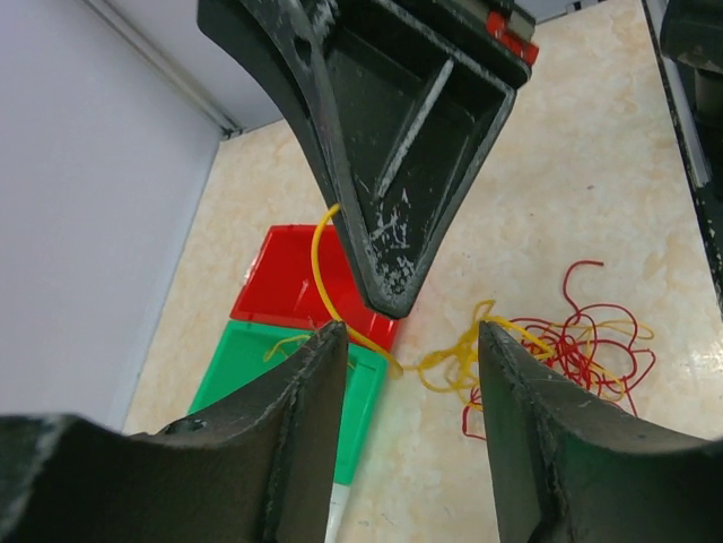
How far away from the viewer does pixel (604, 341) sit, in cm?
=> about 39.5 cm
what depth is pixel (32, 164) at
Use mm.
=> about 675 mm
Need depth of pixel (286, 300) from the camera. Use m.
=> about 0.597 m
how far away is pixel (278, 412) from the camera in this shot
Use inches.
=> about 3.3 in
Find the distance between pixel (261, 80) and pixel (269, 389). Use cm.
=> about 11.8 cm
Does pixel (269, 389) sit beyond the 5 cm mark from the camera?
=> yes
